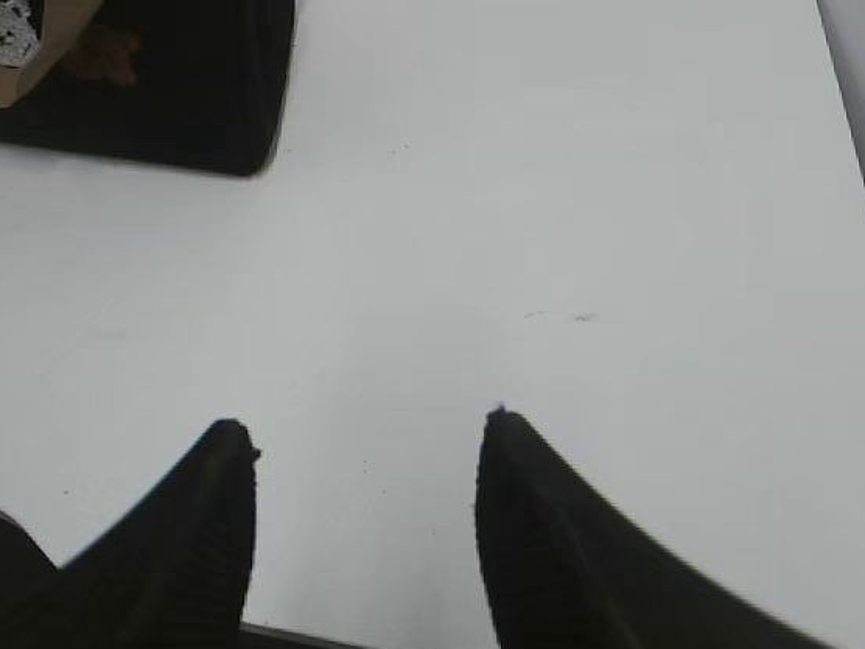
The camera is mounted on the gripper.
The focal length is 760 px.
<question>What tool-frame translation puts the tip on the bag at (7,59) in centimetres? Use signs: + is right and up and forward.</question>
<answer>[-16.8, 3.4, 29.2]</answer>
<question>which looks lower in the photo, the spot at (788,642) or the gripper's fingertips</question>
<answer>the spot at (788,642)</answer>
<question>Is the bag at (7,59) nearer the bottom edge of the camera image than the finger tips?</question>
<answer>no</answer>
